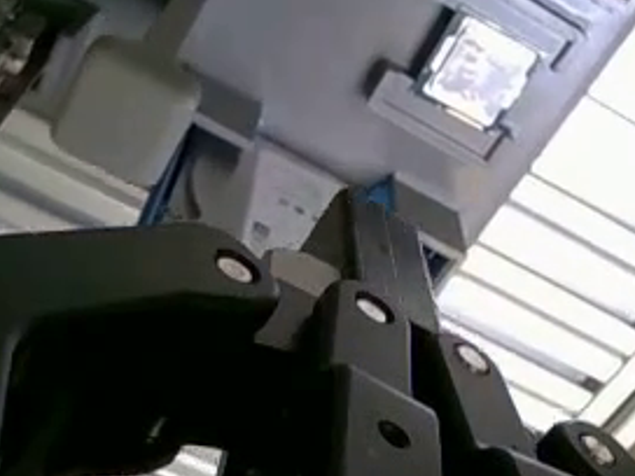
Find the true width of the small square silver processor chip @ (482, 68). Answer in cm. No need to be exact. 4 cm
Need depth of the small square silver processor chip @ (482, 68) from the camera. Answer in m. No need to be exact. 0.34 m
